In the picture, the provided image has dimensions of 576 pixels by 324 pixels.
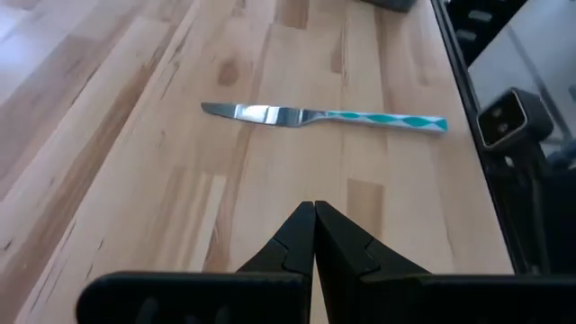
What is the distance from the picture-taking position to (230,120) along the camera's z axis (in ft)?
0.818

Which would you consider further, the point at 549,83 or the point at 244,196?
the point at 549,83

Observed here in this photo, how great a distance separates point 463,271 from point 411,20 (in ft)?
1.097

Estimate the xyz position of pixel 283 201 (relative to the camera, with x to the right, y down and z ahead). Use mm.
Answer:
(-4, 27, 218)

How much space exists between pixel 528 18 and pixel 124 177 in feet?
10.082

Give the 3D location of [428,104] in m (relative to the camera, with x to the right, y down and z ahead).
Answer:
(0.147, -0.063, 0.307)

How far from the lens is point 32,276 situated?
0.164 metres

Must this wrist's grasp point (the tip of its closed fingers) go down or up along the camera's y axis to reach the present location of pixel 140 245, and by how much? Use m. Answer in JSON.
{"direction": "down", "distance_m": 0.032}

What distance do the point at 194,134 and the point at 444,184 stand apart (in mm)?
216

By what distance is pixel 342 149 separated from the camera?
0.254m

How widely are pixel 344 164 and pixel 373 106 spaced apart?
0.081 metres

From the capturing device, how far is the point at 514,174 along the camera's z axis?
10.37 inches

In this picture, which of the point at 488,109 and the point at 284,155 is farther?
the point at 488,109

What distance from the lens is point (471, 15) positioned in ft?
1.891

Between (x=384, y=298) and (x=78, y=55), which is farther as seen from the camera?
(x=78, y=55)

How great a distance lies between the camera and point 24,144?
205 mm

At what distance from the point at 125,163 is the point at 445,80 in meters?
0.338

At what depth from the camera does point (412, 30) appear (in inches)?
15.07

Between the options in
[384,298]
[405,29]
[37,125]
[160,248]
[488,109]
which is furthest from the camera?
[405,29]

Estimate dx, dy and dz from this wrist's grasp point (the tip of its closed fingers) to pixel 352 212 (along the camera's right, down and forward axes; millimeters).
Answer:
(38, 18, 114)

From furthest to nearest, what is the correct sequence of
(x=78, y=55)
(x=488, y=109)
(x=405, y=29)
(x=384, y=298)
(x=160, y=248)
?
(x=405, y=29), (x=488, y=109), (x=78, y=55), (x=160, y=248), (x=384, y=298)

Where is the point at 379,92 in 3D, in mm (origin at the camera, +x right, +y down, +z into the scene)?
(93, -76, 303)

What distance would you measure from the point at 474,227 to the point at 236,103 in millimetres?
226

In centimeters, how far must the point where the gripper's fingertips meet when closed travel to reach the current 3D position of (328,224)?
2.6

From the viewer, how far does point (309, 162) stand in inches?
9.49

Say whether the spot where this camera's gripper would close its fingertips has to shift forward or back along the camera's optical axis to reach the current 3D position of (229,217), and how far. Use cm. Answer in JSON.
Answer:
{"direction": "forward", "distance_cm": 9.4}

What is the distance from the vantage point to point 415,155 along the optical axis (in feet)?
0.874
